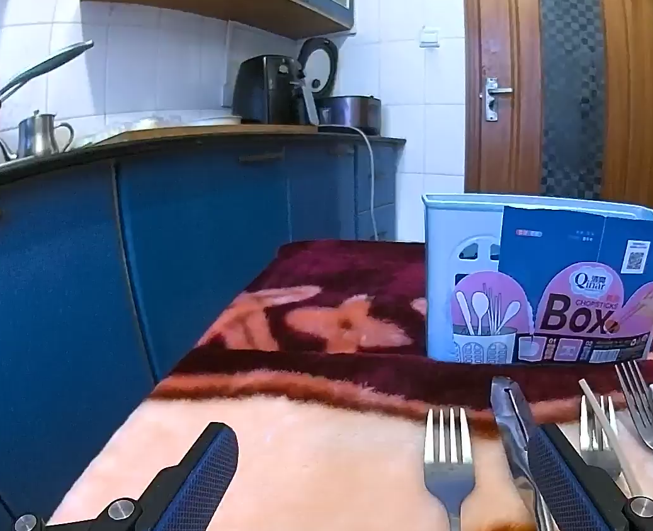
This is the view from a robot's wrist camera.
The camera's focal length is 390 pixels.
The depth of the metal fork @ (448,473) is 0.150 meters.
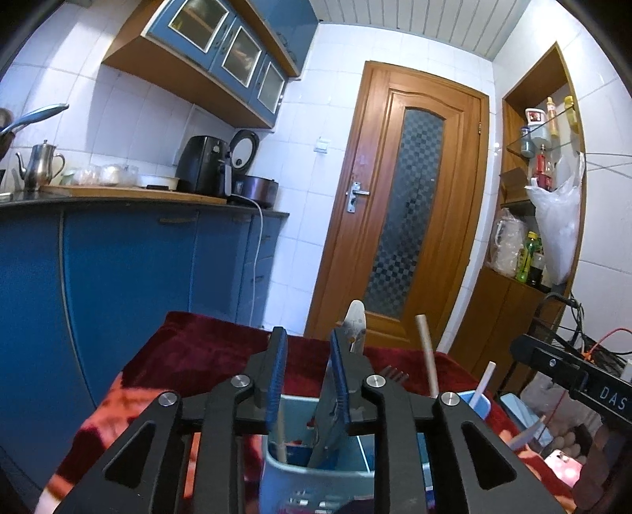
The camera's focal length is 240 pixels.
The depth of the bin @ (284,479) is 0.094 meters.
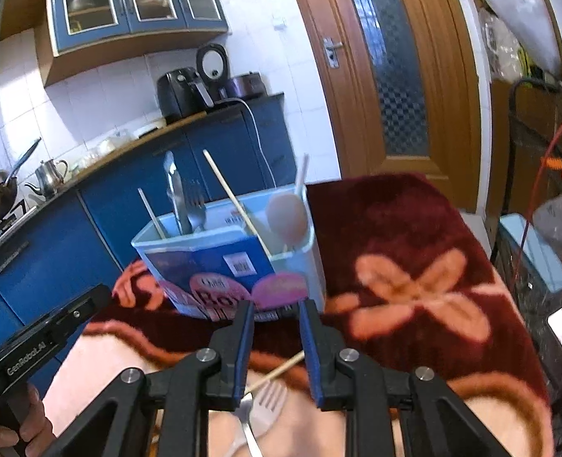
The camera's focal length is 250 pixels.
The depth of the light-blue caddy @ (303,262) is 0.216 meters.
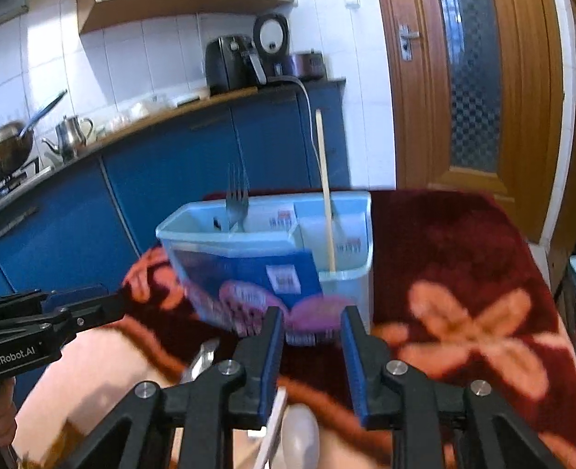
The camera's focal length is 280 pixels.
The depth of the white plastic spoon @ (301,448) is 0.150 meters.
